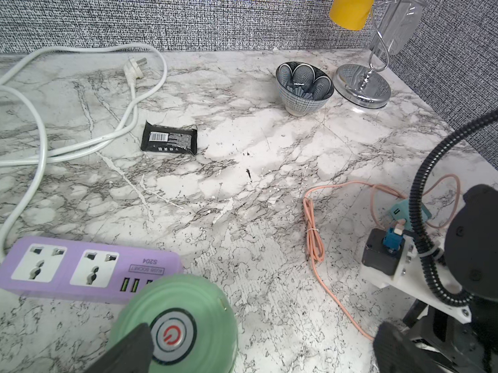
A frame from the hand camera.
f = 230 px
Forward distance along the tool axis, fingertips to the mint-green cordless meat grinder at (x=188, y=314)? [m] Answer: 0.034
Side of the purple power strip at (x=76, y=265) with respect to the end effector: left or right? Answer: left
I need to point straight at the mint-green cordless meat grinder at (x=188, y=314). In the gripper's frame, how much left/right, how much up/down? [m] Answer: 0.044 left, 0.031 down
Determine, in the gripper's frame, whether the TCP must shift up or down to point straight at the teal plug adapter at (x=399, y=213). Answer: down
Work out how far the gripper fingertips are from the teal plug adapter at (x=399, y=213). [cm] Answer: 33.9
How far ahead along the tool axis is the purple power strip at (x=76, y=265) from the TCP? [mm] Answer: 106
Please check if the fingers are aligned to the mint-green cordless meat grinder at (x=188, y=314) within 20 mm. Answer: no
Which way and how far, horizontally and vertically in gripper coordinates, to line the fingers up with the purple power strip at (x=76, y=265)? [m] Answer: 0.175 left, 0.057 down
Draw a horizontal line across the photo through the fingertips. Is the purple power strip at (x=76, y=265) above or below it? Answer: above
